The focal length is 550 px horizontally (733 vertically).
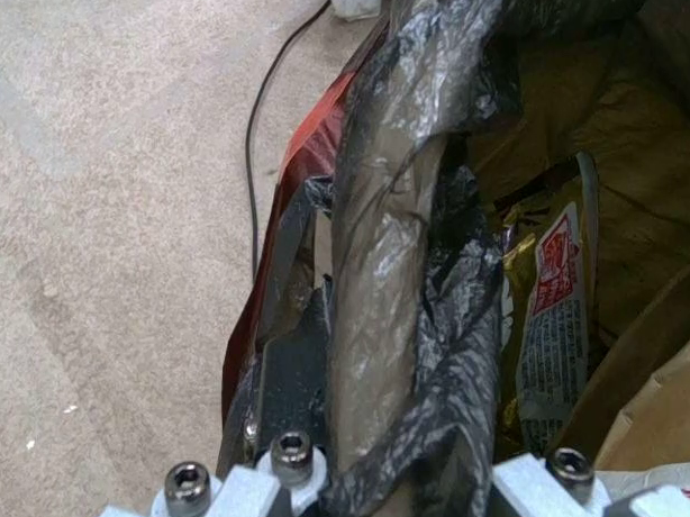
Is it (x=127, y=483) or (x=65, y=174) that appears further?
(x=65, y=174)

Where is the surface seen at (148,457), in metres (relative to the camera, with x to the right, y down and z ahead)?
(-0.161, 0.123, 0.437)

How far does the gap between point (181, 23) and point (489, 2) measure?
81.9 cm

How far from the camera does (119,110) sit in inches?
28.83

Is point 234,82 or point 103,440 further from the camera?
point 234,82

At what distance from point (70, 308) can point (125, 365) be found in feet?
0.304

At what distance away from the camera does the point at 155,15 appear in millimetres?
886

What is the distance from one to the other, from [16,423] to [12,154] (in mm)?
339

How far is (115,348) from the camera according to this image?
19.82 inches

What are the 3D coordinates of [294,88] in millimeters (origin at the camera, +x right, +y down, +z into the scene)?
(-69, -171, 744)

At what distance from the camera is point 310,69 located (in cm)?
77.0

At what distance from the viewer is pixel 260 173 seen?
646mm

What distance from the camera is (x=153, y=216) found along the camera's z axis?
608mm

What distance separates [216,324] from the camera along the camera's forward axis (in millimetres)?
517

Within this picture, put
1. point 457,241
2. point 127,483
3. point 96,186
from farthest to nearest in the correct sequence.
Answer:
point 96,186 → point 127,483 → point 457,241

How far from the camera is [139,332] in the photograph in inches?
20.22

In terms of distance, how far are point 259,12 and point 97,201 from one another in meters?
0.373
